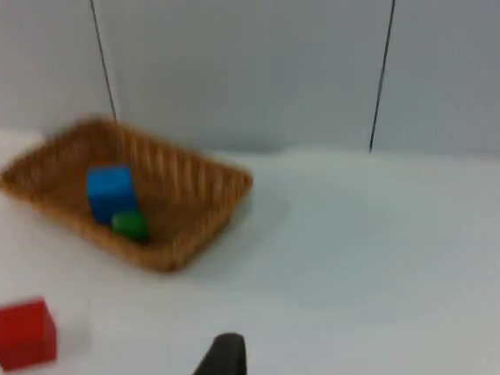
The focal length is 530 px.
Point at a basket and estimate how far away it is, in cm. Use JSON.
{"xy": [191, 189], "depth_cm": 72.0}
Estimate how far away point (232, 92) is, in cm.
79.3
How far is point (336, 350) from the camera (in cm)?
52.9
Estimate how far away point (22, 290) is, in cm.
59.1
